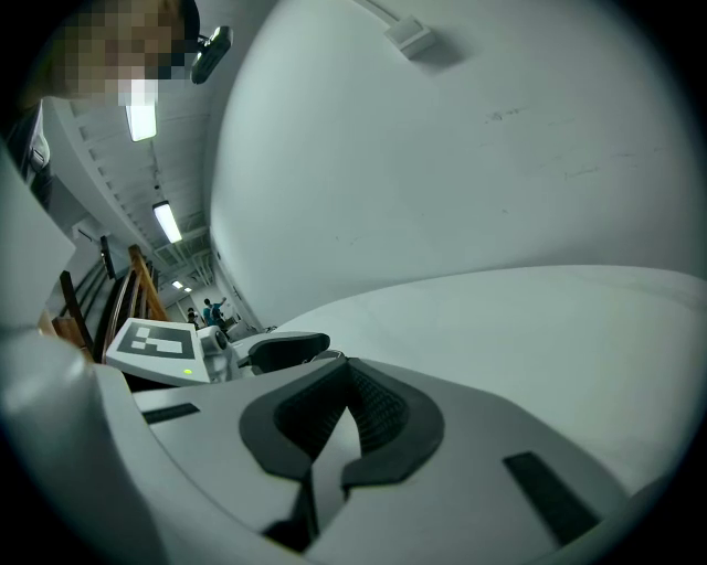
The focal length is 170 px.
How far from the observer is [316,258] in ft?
2.439

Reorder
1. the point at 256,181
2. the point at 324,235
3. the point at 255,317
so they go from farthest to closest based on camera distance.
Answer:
the point at 255,317
the point at 256,181
the point at 324,235

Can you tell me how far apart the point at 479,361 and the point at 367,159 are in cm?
50.3

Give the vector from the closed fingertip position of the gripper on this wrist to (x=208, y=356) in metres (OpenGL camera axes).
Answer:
(-0.114, -0.013, -0.001)

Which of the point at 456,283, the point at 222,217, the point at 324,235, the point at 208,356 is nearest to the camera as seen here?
the point at 208,356

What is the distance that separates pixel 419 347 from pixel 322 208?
1.785ft

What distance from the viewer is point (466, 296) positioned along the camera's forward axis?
30.0 cm

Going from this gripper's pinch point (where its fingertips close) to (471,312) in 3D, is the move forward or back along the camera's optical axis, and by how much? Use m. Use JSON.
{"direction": "forward", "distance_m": 0.148}

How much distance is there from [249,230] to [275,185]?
23.35 inches

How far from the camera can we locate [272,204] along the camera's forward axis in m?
0.778

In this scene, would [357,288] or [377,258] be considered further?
[357,288]

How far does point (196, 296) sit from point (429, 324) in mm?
6644

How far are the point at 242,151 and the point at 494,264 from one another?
4.266ft

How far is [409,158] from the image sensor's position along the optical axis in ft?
1.107

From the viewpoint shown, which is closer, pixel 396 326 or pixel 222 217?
pixel 396 326

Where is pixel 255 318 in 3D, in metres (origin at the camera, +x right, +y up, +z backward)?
(-1.641, -0.682, -2.600)

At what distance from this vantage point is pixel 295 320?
63.5 cm

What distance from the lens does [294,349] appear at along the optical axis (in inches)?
7.04

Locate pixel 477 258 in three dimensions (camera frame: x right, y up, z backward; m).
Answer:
(0.304, 0.048, -0.345)

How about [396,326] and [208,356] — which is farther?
[396,326]

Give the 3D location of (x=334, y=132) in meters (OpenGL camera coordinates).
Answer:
(-0.052, 0.441, -0.409)

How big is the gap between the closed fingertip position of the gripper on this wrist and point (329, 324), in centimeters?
38.0

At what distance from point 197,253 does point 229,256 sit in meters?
2.138

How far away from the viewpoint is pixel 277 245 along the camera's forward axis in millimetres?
920

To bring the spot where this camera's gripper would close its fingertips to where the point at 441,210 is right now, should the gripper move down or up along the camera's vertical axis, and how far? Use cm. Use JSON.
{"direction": "up", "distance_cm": 21.6}

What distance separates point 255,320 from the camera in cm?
273.4

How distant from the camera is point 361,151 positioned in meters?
0.396
